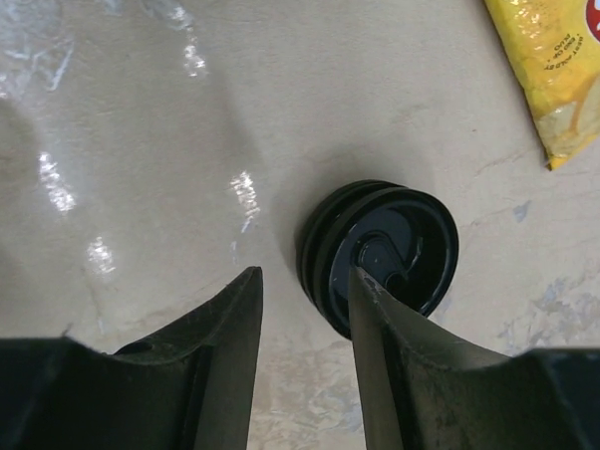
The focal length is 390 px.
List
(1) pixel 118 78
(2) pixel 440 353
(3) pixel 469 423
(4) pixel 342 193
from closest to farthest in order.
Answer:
(3) pixel 469 423 → (2) pixel 440 353 → (1) pixel 118 78 → (4) pixel 342 193

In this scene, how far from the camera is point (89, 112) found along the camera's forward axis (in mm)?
180

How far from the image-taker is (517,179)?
284 millimetres

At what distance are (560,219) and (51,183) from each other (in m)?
0.359

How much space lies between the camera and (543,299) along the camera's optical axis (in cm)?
35.3

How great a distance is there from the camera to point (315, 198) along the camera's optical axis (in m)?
0.236

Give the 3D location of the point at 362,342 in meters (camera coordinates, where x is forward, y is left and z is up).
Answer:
(0.105, -0.017, -0.032)

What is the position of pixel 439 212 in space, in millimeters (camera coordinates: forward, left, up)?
(212, -76, 7)

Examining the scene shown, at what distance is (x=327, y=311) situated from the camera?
208 mm

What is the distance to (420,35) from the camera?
216 millimetres

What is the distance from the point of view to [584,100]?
0.243m

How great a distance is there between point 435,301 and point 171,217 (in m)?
0.158

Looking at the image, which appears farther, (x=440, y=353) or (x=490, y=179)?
(x=490, y=179)

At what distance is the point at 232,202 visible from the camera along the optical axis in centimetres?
22.0

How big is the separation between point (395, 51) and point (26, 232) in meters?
0.212

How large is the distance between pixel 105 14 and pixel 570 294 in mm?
425

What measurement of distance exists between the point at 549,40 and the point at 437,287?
0.155 metres

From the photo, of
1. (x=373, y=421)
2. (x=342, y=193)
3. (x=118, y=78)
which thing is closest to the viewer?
(x=373, y=421)

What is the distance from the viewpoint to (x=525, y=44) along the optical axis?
0.218 meters

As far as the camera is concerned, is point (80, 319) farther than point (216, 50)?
Yes

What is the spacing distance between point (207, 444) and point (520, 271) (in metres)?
0.327

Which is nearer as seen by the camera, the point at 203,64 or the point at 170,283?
the point at 203,64

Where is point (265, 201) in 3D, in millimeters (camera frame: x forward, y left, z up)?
(226, 20, 13)
